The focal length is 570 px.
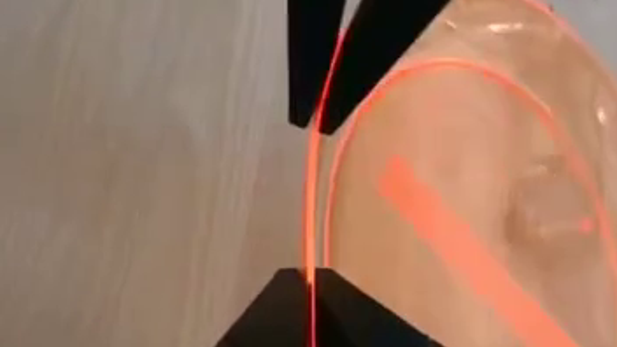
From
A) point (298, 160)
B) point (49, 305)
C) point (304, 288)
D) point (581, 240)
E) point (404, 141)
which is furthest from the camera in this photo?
point (581, 240)

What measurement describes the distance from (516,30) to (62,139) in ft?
0.894

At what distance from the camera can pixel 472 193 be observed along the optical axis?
1.007 ft

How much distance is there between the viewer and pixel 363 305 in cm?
8.8

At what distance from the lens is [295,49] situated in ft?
0.334

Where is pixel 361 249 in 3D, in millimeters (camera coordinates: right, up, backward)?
(24, -35, -264)

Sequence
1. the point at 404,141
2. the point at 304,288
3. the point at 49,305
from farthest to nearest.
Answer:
the point at 404,141 → the point at 49,305 → the point at 304,288

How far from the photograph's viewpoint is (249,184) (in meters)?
0.246

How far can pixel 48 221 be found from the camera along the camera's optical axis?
199 mm

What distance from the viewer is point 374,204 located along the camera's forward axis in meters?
0.272

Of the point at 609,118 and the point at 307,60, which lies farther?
the point at 609,118

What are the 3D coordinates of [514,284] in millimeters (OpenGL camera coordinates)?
(108, -59, -311)

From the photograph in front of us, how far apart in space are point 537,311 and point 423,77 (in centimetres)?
13.9

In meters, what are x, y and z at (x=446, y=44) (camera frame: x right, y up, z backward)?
(0.073, 0.069, -0.320)

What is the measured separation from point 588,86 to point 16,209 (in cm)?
34.9

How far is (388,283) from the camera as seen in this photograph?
26.8 cm

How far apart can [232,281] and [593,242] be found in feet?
0.768

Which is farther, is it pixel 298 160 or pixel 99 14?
pixel 298 160

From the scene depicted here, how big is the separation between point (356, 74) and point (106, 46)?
15.4 centimetres

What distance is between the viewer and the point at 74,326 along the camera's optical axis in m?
0.197

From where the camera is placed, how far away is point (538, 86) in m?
0.358

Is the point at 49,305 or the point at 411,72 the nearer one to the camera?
the point at 49,305

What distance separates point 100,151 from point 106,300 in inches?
2.25
